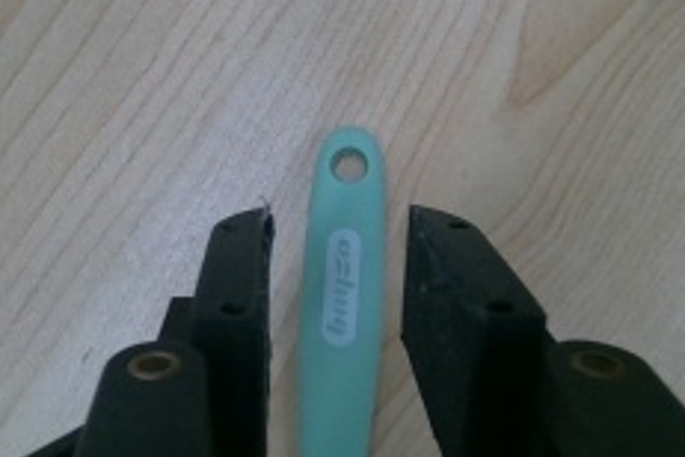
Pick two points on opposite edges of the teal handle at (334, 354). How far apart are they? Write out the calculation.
Physical size: about 1.7 cm
Edge pixels: (301, 353), (378, 356)
Size in the image = sqrt((378 - 301)^2 + (356 - 353)^2) = 77 px
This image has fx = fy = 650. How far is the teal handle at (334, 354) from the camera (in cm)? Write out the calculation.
Depth = focal length * physical size / size in the image = 650 * 1.7 / 77 = 14.4 cm
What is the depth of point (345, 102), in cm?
14.7
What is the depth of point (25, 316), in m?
0.152
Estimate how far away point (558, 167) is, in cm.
14.2
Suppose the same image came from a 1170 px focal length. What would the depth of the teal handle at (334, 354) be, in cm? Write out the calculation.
Depth = focal length * physical size / size in the image = 1170 * 1.7 / 77 = 25.8 cm
